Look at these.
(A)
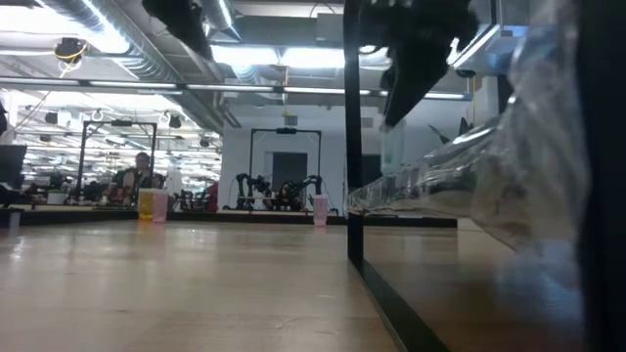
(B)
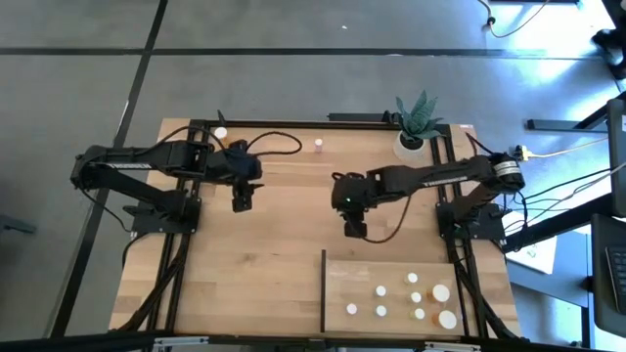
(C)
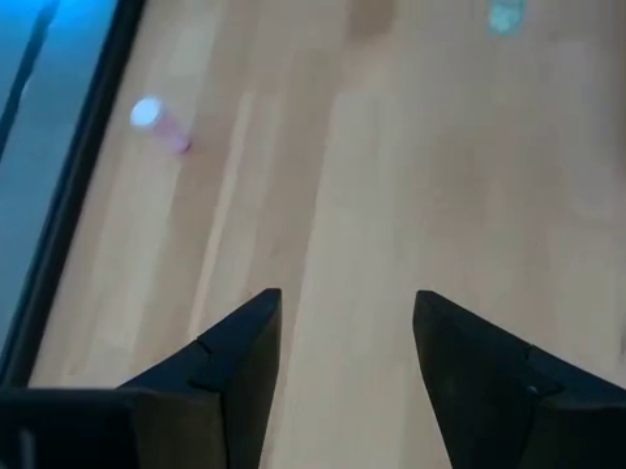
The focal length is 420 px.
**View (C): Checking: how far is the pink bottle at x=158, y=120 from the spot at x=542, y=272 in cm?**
33.9 centimetres

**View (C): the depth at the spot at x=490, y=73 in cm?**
37.6 centimetres

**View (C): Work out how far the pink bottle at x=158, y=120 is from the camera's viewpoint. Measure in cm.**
36.7 centimetres

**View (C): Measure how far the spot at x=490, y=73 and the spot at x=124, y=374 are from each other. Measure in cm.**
41.9 centimetres

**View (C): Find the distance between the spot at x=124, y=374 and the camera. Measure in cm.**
36.6 centimetres

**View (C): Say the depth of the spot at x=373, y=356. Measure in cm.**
32.8 centimetres

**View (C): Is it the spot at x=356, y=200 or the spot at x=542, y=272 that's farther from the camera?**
The spot at x=356, y=200

